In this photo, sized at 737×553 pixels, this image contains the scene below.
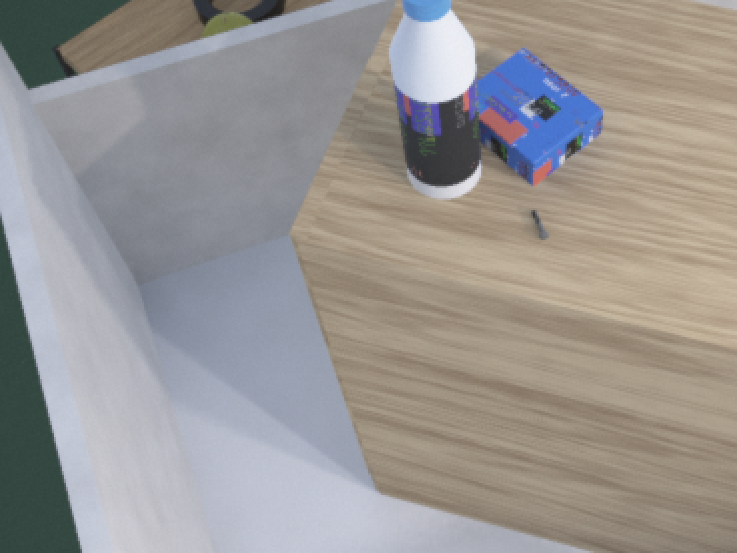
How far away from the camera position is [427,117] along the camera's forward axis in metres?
0.759

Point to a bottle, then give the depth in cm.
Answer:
(435, 91), 73.7 cm

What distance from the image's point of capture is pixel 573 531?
1.153m

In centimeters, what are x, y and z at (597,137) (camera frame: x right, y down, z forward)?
(17.3, -10.6, 84.9)

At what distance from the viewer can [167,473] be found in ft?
3.662

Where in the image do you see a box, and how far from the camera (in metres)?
(533, 117), 0.830 metres

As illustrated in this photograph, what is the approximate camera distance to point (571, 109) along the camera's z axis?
830 mm

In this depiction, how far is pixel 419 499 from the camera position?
1.229 metres

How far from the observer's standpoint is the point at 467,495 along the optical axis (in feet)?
3.829

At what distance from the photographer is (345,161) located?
86.4cm

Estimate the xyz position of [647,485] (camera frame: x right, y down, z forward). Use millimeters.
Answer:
(252, 189, 986)

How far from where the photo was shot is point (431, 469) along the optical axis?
1137 mm
